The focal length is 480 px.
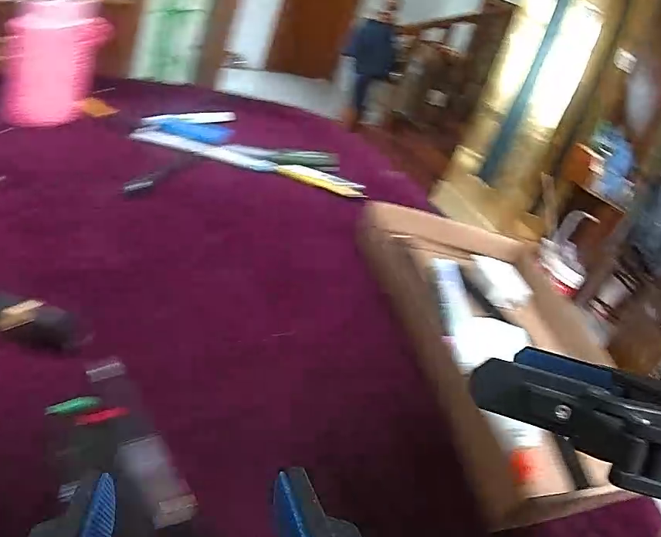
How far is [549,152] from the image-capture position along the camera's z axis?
6.699ft

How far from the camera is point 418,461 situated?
26.5cm

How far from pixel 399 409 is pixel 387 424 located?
0.062ft

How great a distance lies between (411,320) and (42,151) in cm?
36.3

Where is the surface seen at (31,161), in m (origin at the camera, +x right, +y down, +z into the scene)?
(-0.260, -0.109, 0.364)

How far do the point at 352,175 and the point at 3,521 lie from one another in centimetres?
54.7

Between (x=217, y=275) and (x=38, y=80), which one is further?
(x=38, y=80)

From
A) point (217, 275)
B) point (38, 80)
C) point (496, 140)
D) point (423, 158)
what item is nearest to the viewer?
point (217, 275)

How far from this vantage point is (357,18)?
4.87m

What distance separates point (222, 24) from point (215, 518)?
1347mm

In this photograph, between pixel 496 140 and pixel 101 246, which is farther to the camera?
pixel 496 140

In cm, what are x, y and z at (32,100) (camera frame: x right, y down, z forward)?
(-29.0, -19.1, 40.7)

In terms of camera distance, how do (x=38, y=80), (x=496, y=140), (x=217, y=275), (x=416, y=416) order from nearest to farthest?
(x=416, y=416) < (x=217, y=275) < (x=38, y=80) < (x=496, y=140)

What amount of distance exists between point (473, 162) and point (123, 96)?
205.4 centimetres

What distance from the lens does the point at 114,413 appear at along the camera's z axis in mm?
201

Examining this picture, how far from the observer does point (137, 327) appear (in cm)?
25.5

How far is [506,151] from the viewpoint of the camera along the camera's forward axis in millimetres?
2170

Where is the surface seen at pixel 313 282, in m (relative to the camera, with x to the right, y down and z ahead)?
(-0.014, 0.011, 0.372)

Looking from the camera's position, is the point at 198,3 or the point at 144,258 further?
the point at 198,3

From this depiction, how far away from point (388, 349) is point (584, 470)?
0.19m

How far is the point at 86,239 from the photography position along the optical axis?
11.91 inches

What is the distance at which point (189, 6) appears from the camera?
4.017 ft

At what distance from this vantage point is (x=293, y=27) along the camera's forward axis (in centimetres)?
464.9
